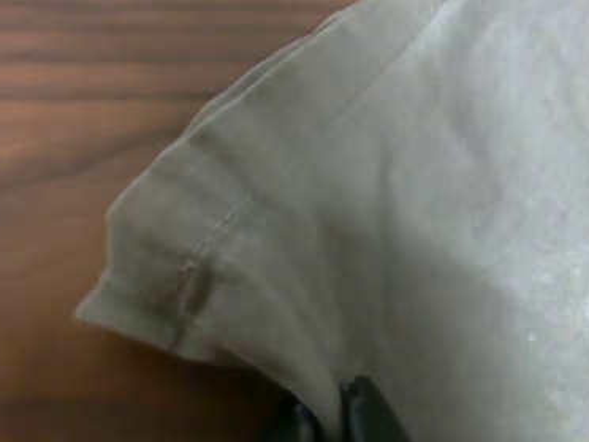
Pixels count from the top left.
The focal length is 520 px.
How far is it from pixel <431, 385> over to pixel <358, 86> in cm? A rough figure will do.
7
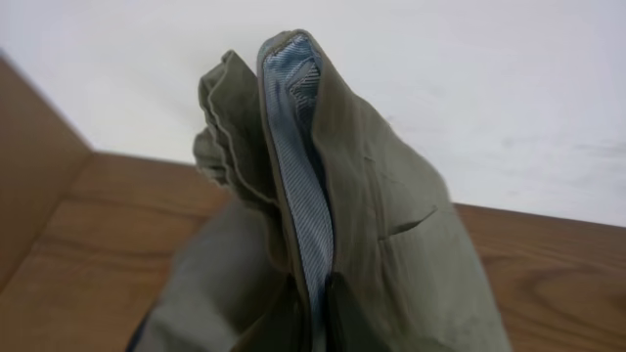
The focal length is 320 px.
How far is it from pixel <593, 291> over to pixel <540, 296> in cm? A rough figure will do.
7
